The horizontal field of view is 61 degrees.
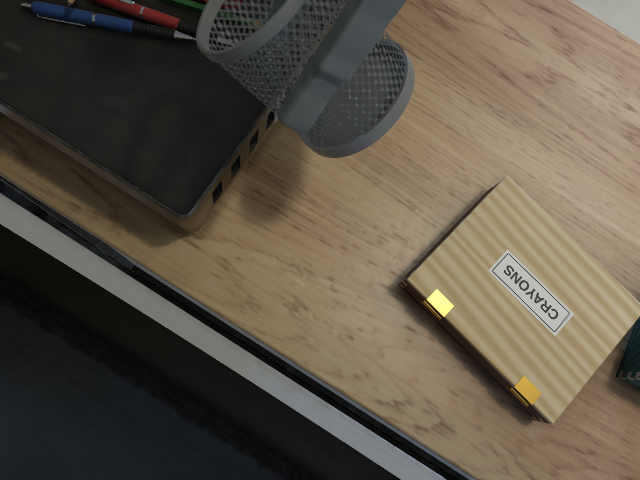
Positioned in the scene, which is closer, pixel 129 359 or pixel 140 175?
pixel 140 175

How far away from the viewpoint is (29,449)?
0.396 meters

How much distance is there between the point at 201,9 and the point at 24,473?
14.61 inches

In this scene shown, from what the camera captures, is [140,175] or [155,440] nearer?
[140,175]

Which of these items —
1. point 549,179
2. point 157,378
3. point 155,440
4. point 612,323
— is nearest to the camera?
point 612,323

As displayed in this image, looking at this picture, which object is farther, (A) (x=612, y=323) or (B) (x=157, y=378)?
(B) (x=157, y=378)

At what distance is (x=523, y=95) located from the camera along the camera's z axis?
48.8 cm

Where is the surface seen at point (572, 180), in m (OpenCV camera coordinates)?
(0.220, -0.052, 0.476)

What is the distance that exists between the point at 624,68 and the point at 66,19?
49.2 cm

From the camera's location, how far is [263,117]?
0.391m

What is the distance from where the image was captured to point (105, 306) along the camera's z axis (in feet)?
3.863

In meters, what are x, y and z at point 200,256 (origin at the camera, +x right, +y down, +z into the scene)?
(-0.093, 0.013, 0.425)

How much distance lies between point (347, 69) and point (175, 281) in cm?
23.0

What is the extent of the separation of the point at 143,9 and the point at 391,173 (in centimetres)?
24.4

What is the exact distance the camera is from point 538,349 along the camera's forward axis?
1.348 feet

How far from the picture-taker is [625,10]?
149.4cm

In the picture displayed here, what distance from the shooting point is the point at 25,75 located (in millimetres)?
435

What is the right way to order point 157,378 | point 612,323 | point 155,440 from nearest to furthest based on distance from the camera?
point 612,323 < point 155,440 < point 157,378

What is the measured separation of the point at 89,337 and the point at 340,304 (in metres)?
0.809

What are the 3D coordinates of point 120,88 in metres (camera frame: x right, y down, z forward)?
(-0.161, -0.122, 0.442)

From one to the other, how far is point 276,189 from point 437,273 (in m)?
0.144

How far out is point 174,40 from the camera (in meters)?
0.452

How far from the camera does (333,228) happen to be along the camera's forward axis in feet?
1.452
